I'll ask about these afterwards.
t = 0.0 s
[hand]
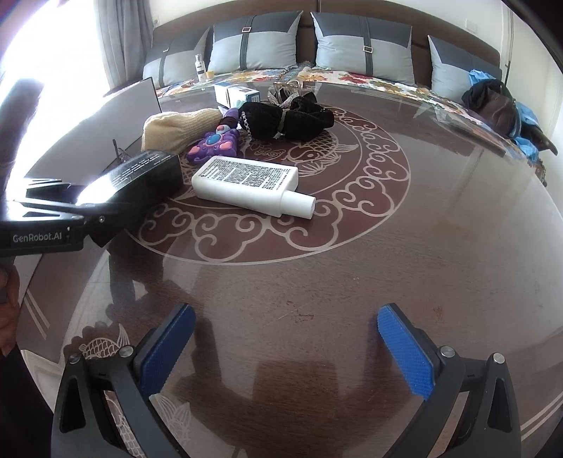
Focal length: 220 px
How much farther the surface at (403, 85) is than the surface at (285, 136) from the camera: 55 cm.
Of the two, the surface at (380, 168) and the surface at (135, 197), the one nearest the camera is the surface at (135, 197).
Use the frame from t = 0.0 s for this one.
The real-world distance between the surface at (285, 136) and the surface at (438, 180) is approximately 18 cm.
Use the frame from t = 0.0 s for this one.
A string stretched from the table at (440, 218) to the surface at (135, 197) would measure 26 cm.
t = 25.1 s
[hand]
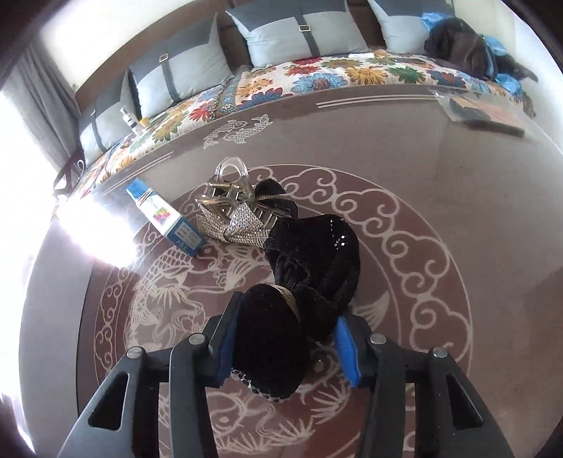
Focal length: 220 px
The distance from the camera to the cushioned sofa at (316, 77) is 52 cm.
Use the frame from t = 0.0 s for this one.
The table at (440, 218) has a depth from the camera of 15 cm.
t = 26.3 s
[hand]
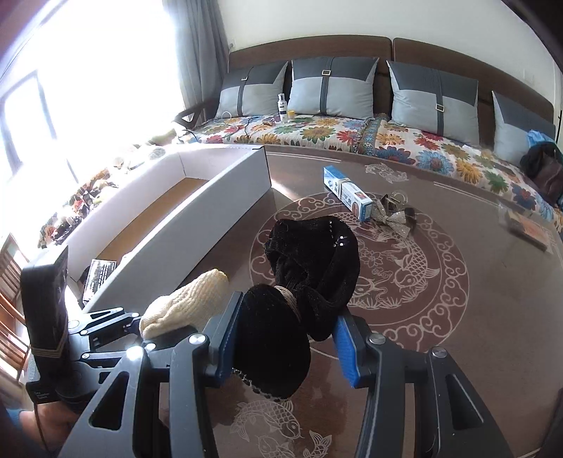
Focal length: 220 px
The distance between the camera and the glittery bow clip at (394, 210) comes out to 34 cm.
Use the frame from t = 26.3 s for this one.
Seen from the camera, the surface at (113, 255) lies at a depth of 39 cm.
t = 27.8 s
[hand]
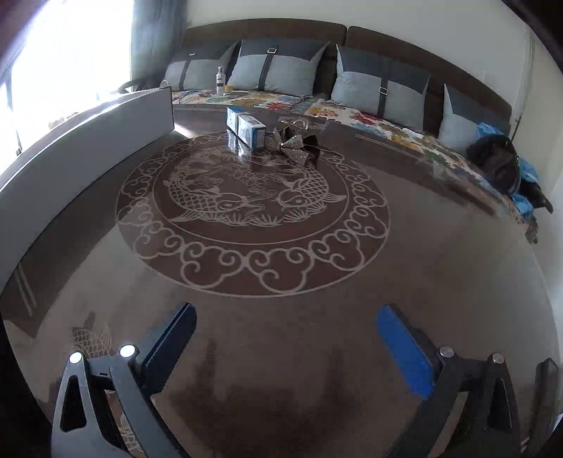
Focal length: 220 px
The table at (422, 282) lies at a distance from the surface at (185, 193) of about 27 cm.
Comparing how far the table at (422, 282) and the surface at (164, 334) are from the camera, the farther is the table at (422, 282).
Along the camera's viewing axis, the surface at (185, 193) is 23 cm out.
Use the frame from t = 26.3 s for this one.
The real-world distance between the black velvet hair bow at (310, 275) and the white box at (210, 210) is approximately 27 cm.
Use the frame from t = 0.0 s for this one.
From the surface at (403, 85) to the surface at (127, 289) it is 131 cm.
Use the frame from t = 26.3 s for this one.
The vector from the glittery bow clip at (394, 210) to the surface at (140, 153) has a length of 119 cm.
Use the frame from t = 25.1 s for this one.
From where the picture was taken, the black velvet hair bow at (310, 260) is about 12 cm away.
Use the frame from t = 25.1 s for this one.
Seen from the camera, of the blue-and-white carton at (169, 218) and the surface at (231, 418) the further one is the blue-and-white carton at (169, 218).
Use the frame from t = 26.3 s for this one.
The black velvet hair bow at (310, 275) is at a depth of 12 cm.
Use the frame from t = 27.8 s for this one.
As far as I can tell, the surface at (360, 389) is 11 cm from the camera.
